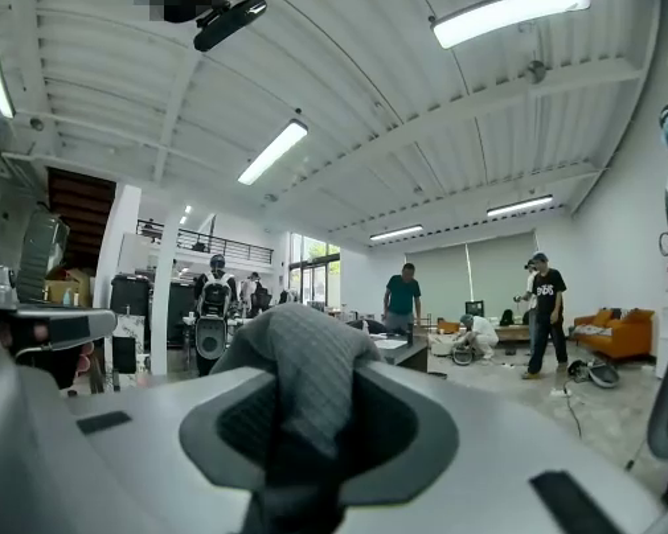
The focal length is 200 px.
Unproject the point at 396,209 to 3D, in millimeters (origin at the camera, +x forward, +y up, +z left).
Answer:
(3944, 1178, -1288)

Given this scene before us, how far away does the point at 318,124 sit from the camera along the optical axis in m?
1.87

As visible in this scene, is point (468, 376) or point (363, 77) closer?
point (363, 77)

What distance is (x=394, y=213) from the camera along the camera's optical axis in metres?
4.05

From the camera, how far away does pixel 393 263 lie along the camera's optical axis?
222.81 inches

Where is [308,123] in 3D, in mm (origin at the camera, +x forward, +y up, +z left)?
(1840, 1537, 254)

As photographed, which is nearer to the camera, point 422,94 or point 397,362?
point 397,362

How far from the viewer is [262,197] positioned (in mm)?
3366

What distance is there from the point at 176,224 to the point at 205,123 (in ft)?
5.33

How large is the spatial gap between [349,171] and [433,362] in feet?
11.38

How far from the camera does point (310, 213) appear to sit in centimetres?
409.1

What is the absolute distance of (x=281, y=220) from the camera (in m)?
4.03

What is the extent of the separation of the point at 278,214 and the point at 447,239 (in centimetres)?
421.1

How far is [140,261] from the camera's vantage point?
3.00 m

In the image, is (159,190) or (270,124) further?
(159,190)

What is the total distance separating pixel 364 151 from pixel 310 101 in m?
0.86

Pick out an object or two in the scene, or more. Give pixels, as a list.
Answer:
- cloth (308, 380)

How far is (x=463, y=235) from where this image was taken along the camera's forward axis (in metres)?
4.56
